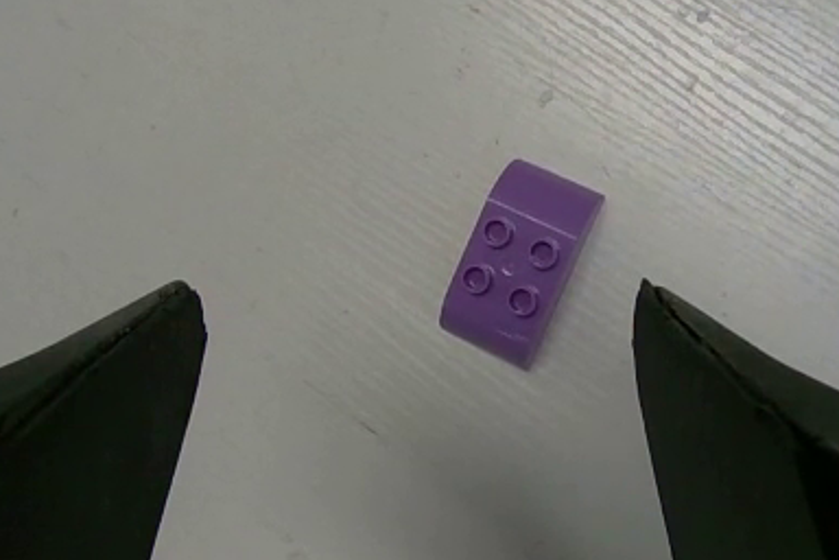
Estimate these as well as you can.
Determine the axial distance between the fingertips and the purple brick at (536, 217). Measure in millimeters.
85 mm

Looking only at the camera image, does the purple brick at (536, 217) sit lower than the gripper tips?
no

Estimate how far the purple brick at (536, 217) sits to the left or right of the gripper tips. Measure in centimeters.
3.2 cm right

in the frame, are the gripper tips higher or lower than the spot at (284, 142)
lower

